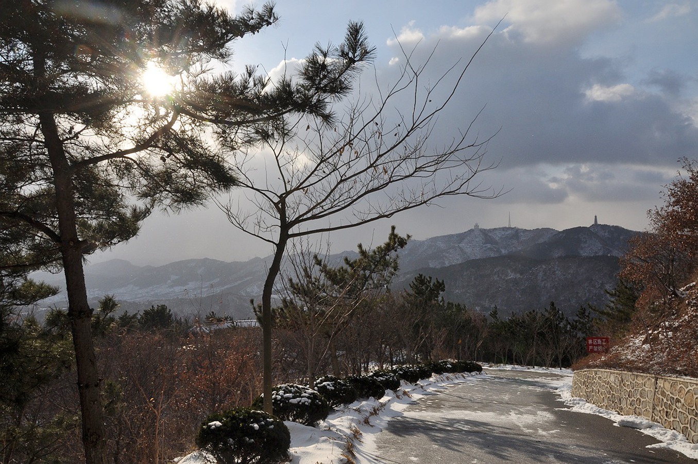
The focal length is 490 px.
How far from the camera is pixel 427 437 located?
30.4 feet

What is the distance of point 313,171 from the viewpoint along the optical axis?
6703 mm

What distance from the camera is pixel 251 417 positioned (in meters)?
5.78

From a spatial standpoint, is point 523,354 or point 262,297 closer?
point 262,297

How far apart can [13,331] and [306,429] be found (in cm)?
452

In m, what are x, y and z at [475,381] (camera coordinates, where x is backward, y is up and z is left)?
(-26.39, -8.03, -6.77)

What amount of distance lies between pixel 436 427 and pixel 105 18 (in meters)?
9.54

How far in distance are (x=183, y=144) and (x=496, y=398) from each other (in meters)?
15.3

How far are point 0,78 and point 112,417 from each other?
29.4 feet

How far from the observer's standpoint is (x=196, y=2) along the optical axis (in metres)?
5.76

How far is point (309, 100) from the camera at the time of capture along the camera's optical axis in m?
6.19

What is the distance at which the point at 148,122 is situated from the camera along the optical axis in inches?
246

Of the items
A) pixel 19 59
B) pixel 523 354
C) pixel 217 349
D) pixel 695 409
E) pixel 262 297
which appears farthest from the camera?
pixel 523 354

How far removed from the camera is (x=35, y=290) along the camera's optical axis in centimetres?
820

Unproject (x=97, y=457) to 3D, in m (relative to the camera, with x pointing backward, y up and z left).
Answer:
(-5.59, -2.55, 2.86)

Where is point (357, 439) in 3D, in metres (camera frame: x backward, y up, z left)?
(-8.45, -3.56, -0.14)

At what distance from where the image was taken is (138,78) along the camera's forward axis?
18.8ft

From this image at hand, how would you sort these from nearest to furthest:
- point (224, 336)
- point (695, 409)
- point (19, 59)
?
point (19, 59) < point (695, 409) < point (224, 336)

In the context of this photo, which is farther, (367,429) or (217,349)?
(217,349)

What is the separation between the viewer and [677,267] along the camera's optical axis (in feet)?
102

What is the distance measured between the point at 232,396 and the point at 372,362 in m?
27.1

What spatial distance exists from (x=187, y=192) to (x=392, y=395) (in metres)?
11.0

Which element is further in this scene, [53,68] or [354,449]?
[354,449]
